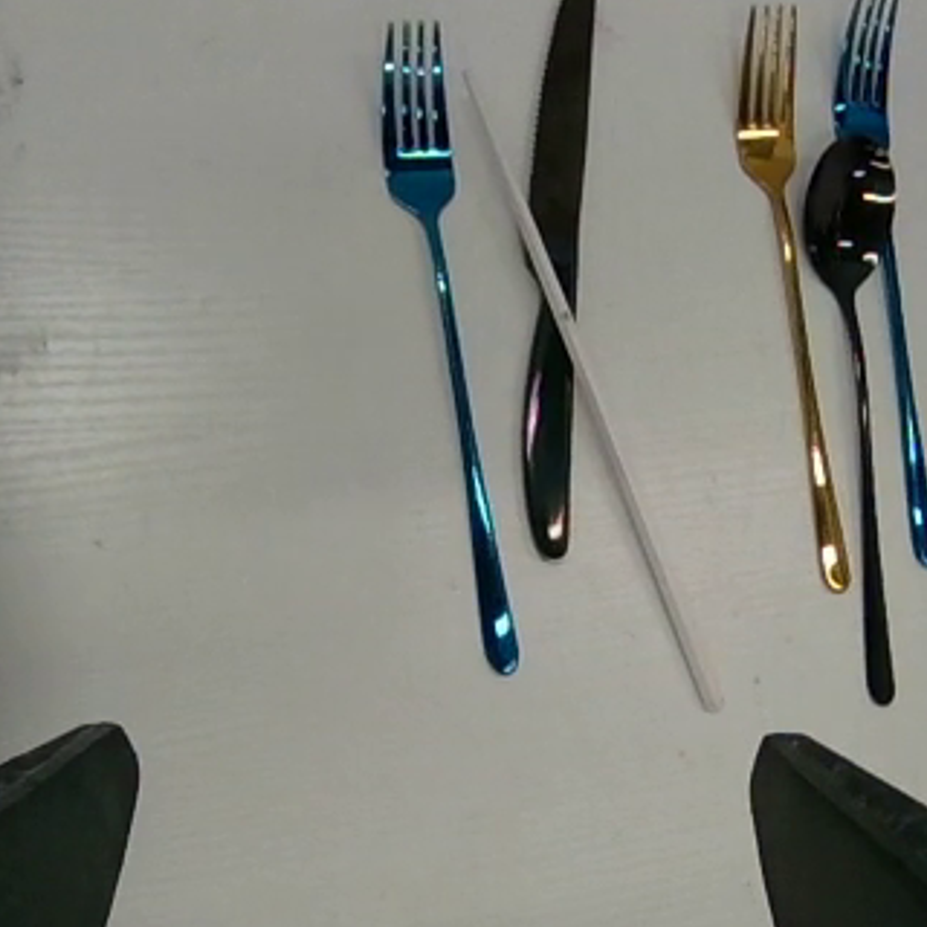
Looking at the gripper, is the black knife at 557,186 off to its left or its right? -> To bring the tool in line with the black knife at 557,186, nudge it right.
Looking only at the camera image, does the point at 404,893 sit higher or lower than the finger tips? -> In the camera image, the point at 404,893 appears lower than the finger tips.
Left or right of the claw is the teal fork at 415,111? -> In the photo, the teal fork at 415,111 is found to the left of the gripper.
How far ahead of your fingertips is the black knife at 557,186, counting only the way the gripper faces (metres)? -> Along where the gripper points, the separation between its tips and the black knife at 557,186 is 0.282 m.
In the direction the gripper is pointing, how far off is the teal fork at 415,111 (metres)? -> The forward distance from the fingertips along the gripper's axis to the teal fork at 415,111 is 0.286 m.
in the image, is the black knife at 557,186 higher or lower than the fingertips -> The black knife at 557,186 is higher in the image.
